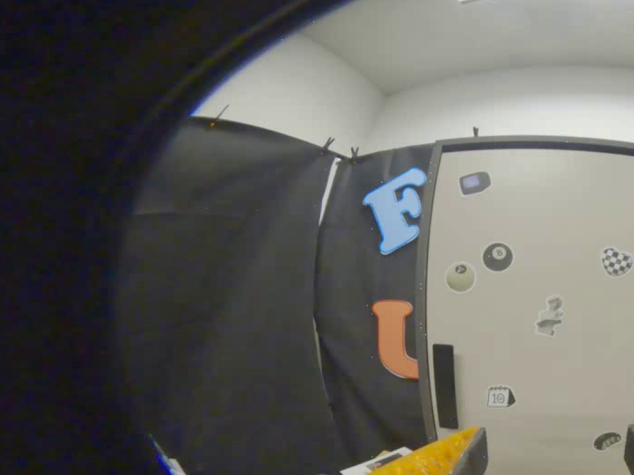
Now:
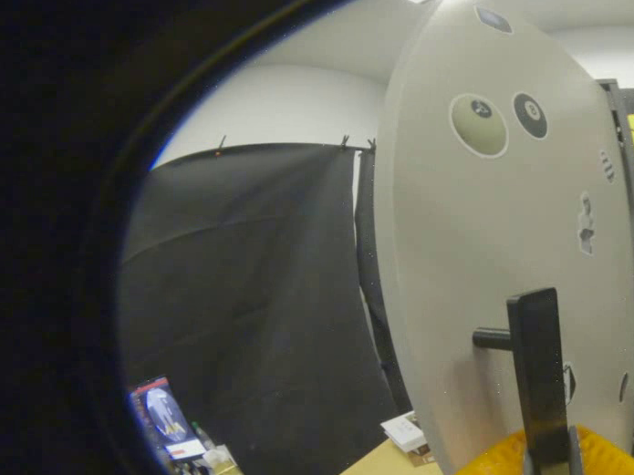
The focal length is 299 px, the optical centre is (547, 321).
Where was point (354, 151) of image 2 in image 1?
[333, 158]
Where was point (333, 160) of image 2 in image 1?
[311, 163]
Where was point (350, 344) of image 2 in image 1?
[298, 375]
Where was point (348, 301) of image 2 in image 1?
[300, 327]
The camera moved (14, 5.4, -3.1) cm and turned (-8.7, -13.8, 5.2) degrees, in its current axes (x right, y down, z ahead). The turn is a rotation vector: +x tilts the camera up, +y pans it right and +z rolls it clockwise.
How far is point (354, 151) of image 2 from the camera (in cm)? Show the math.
In image 1: (333, 158)
Lens distortion: too large to triangulate
Depth by eye ≈ 98.9 cm
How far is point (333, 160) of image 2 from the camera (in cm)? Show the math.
In image 1: (311, 163)
Lens distortion: too large to triangulate
Depth by eye ≈ 91.5 cm
